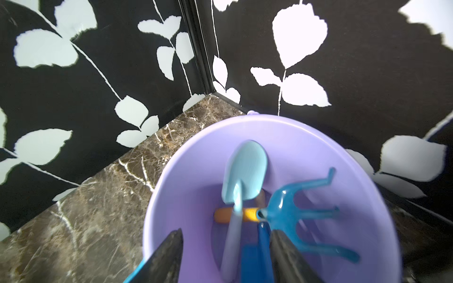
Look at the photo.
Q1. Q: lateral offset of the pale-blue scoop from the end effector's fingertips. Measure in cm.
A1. 2.9 centimetres to the right

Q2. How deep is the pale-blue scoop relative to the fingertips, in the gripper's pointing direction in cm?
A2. 13.3 centimetres

